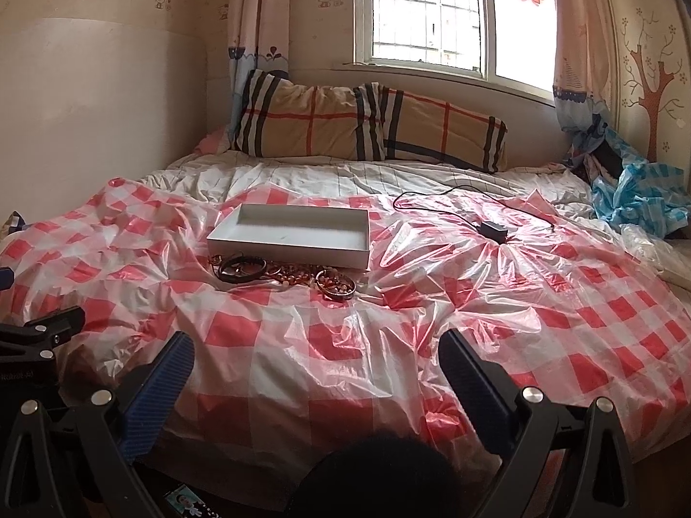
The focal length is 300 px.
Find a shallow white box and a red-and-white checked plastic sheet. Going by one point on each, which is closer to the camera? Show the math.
Shallow white box: at (326, 236), depth ≈ 60.2 cm
Red-and-white checked plastic sheet: at (296, 373), depth ≈ 26.3 cm
Comparison: 26.3 < 60.2
Closer: red-and-white checked plastic sheet
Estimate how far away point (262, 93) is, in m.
1.13
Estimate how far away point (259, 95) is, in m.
1.14
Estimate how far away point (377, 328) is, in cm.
33.0
